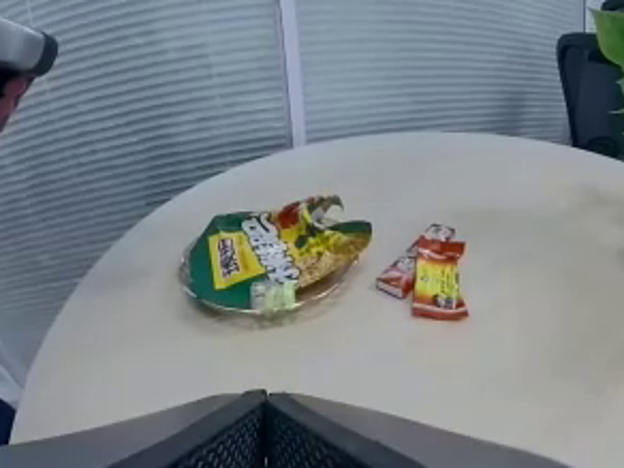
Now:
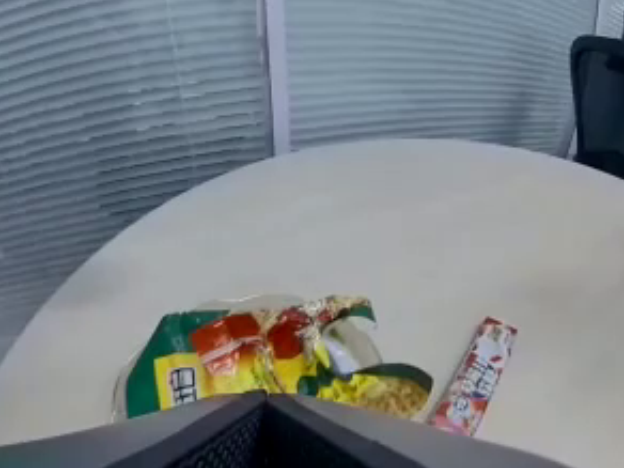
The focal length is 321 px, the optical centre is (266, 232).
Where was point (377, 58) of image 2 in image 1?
[375, 68]
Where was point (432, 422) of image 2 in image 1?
[384, 269]
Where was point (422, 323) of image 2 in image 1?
[387, 230]
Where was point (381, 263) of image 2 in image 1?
[364, 203]
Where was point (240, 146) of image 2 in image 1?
[264, 150]
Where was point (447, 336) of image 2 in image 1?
[404, 236]
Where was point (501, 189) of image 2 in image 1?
[473, 161]
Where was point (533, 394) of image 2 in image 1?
[465, 264]
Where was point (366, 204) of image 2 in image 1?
[359, 173]
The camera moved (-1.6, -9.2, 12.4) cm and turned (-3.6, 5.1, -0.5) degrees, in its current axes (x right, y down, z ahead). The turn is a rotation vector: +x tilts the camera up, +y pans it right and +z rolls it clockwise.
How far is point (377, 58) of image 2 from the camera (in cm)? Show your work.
Same point in image 1: (375, 68)
Lens distortion: too large to triangulate
Estimated depth: about 59.0 cm
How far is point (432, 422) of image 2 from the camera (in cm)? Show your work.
Same point in image 1: (384, 269)
Lens distortion: too large to triangulate
Estimated depth: about 15.5 cm
